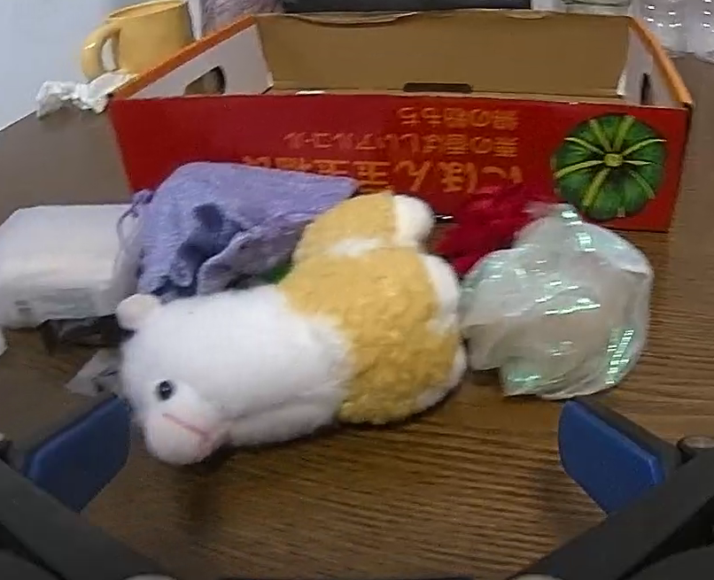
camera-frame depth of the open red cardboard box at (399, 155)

The open red cardboard box at (399, 155) appears at a camera distance of 0.34 m.

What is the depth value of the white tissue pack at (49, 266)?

The white tissue pack at (49, 266) lies at roughly 0.28 m from the camera.

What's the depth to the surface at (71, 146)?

Relative to the camera, the surface at (71, 146) sits at a depth of 0.52 m.

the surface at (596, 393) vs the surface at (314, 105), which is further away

Looking at the surface at (596, 393) and the surface at (314, 105), the one further back is the surface at (314, 105).

